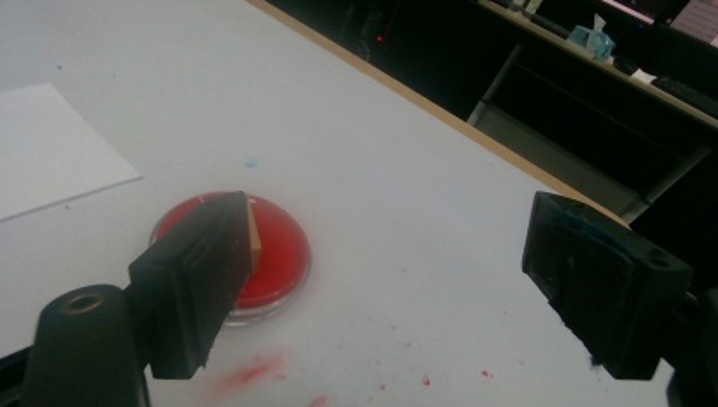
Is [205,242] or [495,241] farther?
[495,241]

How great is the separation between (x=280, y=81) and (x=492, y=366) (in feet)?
1.039

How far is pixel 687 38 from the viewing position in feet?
4.037

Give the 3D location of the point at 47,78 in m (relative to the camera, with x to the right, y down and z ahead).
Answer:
(-0.216, -0.087, 0.256)

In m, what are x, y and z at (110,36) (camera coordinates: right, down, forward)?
(-0.219, -0.147, 0.326)

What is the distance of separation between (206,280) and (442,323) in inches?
7.01

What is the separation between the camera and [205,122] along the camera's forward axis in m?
0.284

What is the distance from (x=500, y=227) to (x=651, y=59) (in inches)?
55.99

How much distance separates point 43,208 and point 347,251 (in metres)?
0.161

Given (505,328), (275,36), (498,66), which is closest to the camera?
(505,328)

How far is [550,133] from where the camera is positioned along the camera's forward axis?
1.536 meters

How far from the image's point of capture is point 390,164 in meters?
0.338

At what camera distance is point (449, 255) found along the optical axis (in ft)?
0.892

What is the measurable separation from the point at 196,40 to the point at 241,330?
1.076 ft

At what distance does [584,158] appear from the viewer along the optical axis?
4.930ft

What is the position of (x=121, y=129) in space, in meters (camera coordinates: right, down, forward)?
(-0.157, -0.049, 0.244)

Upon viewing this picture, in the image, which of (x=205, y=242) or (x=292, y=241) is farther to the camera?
(x=292, y=241)

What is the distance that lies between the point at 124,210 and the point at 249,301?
92 millimetres

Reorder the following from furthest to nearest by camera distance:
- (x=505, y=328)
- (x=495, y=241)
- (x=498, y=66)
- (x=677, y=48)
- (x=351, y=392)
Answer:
1. (x=498, y=66)
2. (x=677, y=48)
3. (x=495, y=241)
4. (x=505, y=328)
5. (x=351, y=392)

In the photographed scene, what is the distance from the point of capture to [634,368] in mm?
67

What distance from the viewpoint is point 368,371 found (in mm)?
182

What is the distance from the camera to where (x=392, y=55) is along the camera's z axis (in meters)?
1.847

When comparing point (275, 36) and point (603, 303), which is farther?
point (275, 36)
